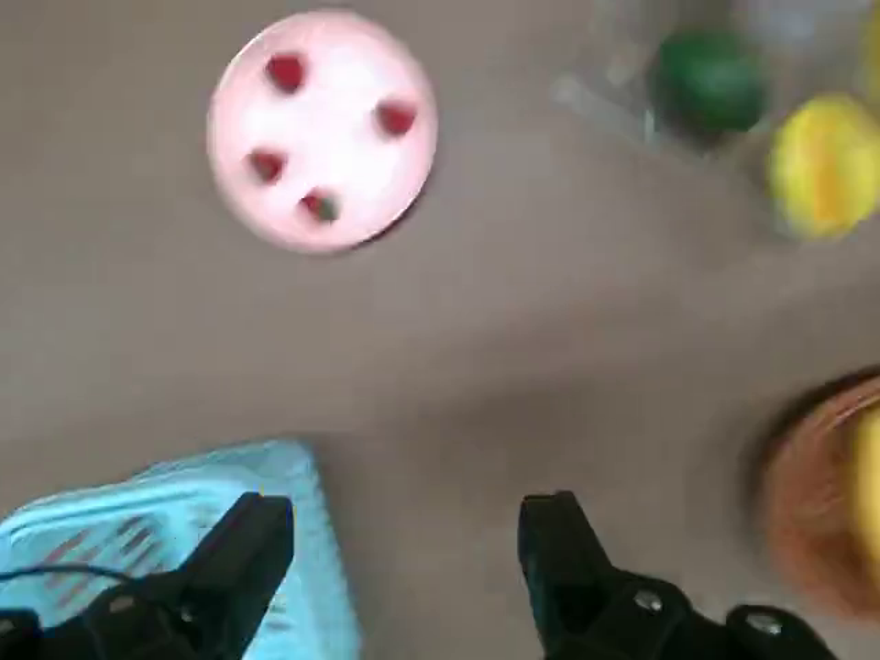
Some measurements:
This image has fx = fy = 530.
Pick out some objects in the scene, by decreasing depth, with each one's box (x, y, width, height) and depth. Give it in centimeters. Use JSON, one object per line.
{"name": "light blue plastic basket", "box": [0, 440, 360, 220], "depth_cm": 53.1}
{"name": "brown woven basket", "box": [759, 377, 121, 245], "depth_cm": 52.0}
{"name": "red strawberry", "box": [300, 188, 38, 35], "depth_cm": 48.7}
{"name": "pink plate", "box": [208, 11, 229, 242], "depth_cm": 48.2}
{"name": "red strawberry", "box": [248, 148, 38, 35], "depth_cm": 48.2}
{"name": "clear plastic container", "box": [553, 0, 319, 209], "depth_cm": 46.5}
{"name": "red strawberry", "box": [375, 99, 42, 39], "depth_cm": 46.4}
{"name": "red strawberry", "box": [265, 52, 42, 42], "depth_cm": 46.3}
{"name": "yellow fruit", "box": [770, 95, 110, 143], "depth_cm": 40.3}
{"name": "green avocado", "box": [649, 32, 118, 103], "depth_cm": 40.2}

